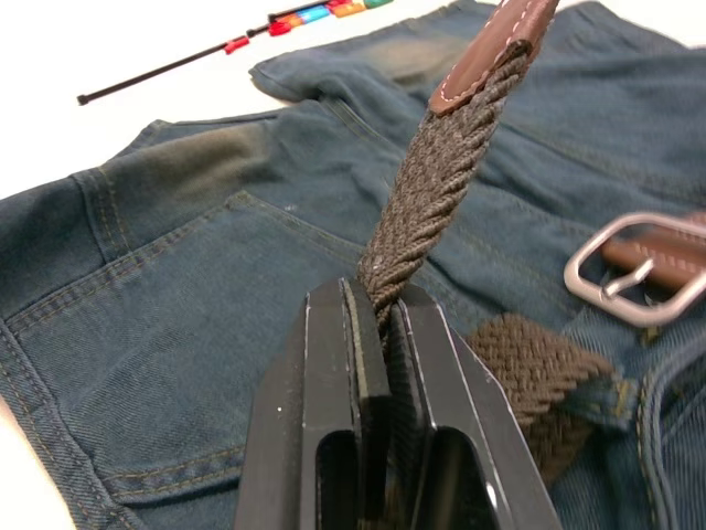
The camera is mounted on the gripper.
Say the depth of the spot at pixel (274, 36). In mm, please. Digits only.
584
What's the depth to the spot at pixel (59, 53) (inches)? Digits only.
19.2
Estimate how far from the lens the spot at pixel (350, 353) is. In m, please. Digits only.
0.068
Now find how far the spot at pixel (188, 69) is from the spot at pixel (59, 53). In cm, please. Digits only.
13.7
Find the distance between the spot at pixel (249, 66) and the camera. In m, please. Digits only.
0.510
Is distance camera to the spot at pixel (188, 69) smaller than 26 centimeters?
no
